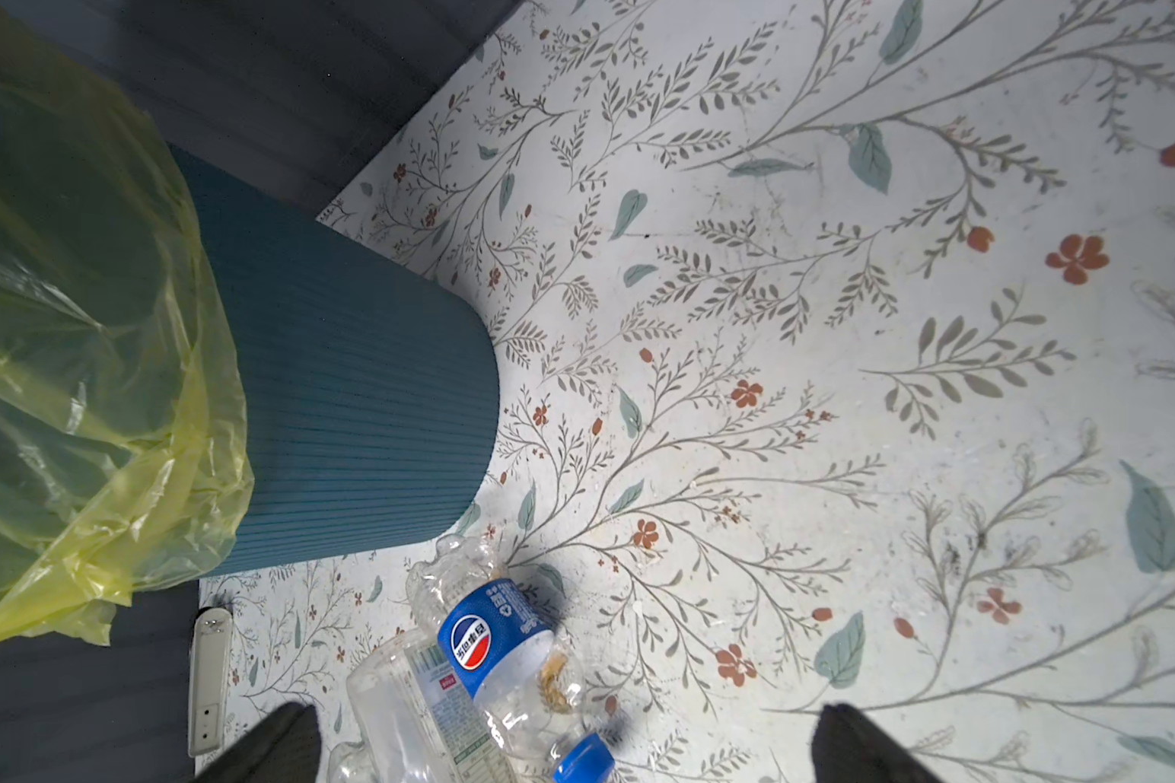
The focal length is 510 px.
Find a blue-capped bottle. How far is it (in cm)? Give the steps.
Pixel: (520, 670)
Opposite edges: (472, 696), (559, 640)
Size in the image = sqrt((559 - 472)^2 + (696 - 640)^2) = 103 px
Real size ≈ 5.6 cm
Depth = focal length * real size / size in the image = 510 * 5.6 / 103 = 27.7 cm
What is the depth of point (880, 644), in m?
0.216
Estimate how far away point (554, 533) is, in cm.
33.1
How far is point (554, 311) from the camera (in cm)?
34.8
